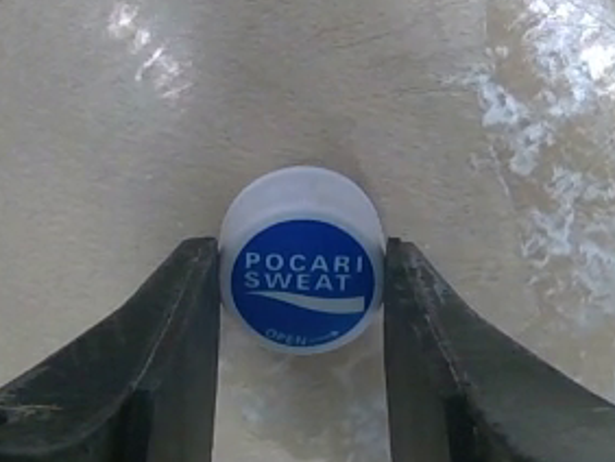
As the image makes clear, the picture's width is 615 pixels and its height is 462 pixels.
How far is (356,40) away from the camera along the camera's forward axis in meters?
0.148

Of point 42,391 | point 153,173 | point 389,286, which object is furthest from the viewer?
point 153,173

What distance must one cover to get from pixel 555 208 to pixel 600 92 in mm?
23

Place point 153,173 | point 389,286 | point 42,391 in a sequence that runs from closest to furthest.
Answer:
point 42,391, point 389,286, point 153,173

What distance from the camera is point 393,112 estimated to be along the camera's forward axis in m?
0.153

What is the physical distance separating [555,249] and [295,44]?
0.063 metres

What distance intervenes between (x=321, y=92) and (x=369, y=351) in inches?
2.70

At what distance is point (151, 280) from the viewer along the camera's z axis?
126mm

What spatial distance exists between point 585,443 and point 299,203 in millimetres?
109

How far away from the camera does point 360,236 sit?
0.143 meters

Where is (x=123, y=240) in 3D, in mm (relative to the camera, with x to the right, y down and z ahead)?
(-35, 2, 164)

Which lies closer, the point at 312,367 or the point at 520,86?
the point at 520,86

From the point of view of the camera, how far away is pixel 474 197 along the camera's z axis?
0.525 ft

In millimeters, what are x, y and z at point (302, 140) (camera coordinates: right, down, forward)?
(-1, -17, 156)

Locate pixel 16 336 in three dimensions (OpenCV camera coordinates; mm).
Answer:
(-58, 21, 173)

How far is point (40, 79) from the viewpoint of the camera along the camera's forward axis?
151 millimetres

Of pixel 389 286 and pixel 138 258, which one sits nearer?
pixel 389 286

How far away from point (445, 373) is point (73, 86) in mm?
92

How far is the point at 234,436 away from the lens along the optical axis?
2.71 inches

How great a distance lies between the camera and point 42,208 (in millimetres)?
162

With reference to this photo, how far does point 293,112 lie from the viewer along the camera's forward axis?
6.04 inches

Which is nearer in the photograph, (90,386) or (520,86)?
(90,386)

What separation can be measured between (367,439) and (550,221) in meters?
0.128
